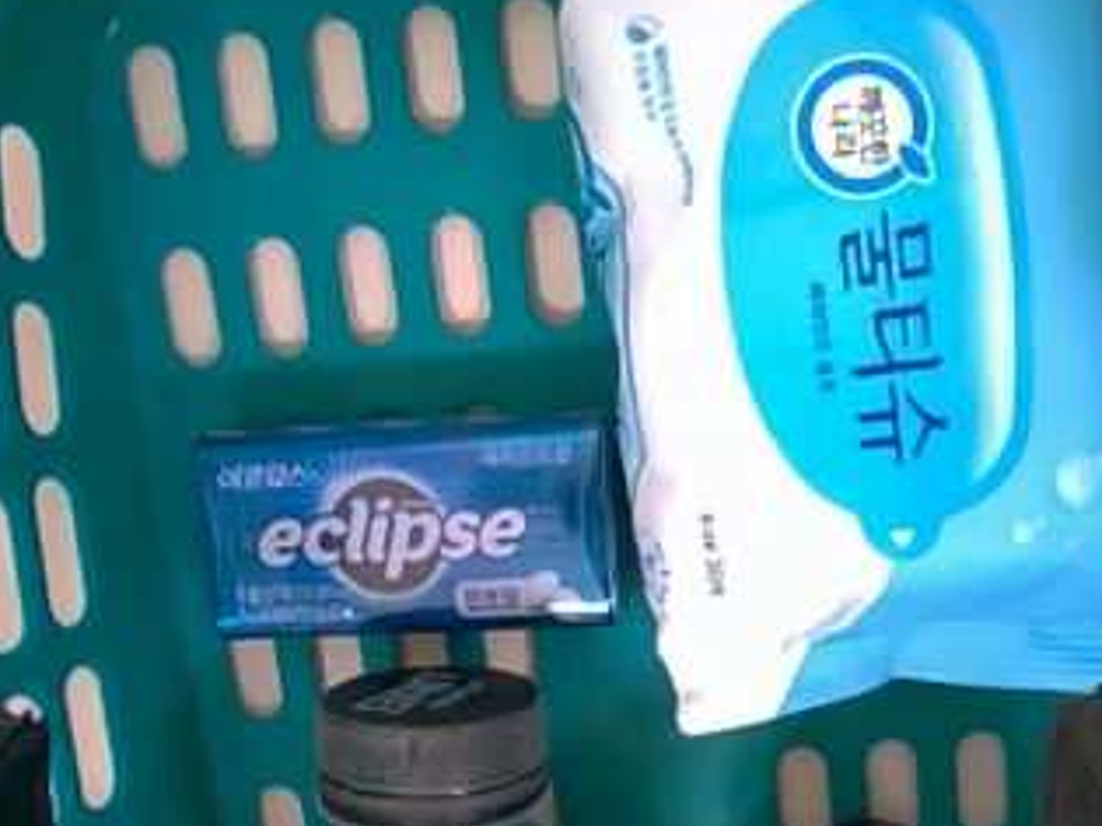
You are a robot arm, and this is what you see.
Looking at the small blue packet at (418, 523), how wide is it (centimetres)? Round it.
Roughly 4 centimetres.

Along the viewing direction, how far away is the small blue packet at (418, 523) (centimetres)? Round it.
About 25 centimetres.

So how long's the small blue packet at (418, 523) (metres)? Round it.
Around 0.07 metres, longest side.

